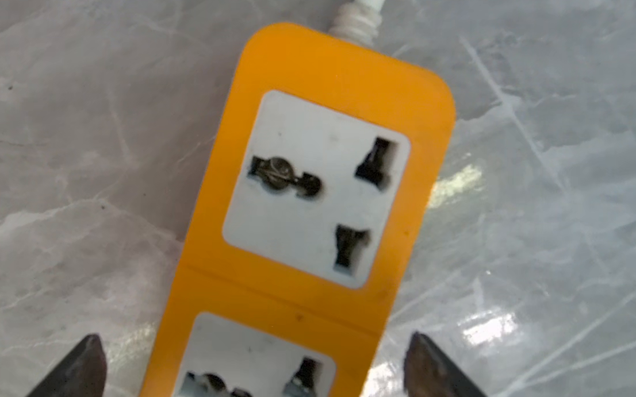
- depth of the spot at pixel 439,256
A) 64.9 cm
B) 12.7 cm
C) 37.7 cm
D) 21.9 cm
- B
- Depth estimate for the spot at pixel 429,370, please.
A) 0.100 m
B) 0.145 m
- A
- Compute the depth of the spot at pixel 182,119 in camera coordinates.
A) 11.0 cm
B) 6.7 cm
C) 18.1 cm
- A
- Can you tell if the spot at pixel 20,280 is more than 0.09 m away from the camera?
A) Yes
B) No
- A
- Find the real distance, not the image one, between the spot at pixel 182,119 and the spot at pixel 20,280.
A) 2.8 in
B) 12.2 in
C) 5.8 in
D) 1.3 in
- A
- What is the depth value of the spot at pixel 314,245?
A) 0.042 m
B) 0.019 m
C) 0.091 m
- C
